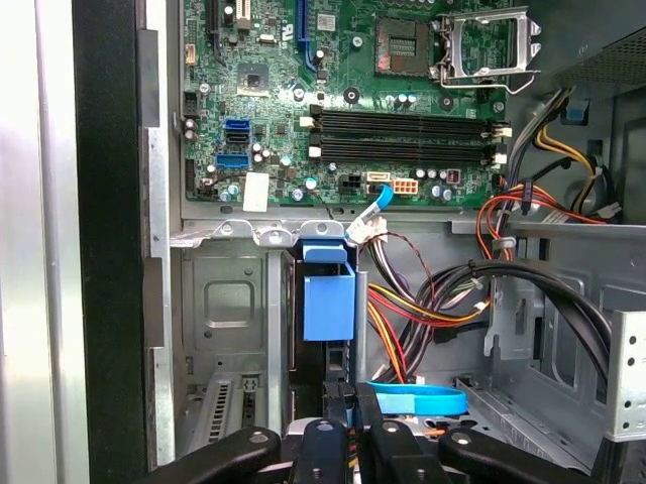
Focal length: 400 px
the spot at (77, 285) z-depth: 129 mm
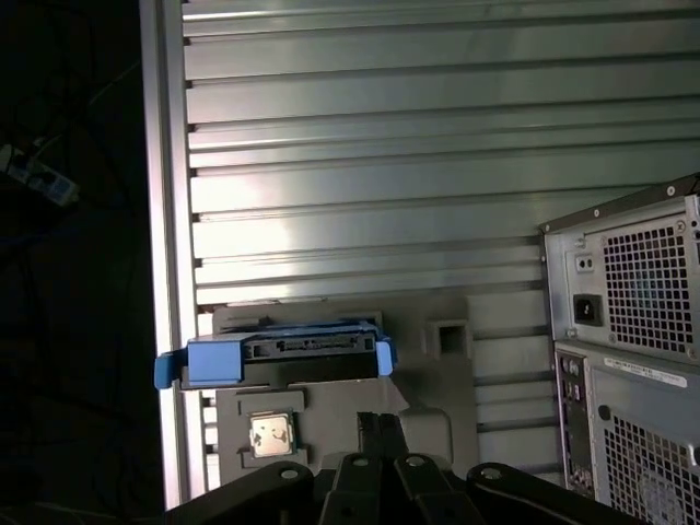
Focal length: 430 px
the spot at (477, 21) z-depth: 389 mm
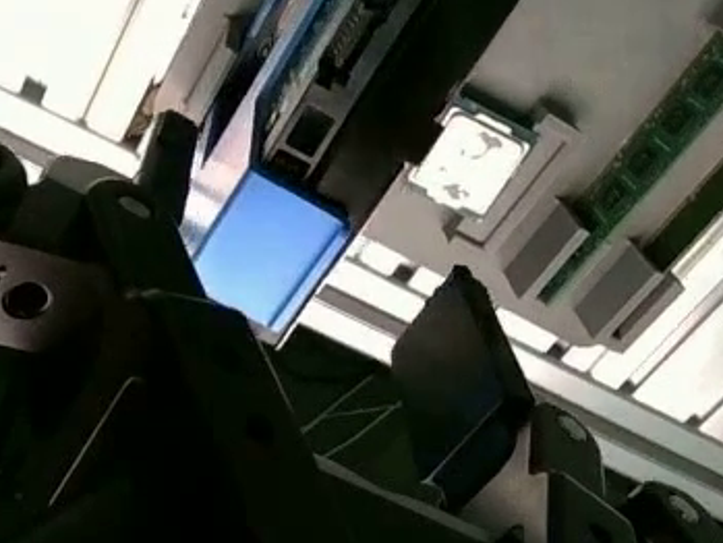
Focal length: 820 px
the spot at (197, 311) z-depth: 92 mm
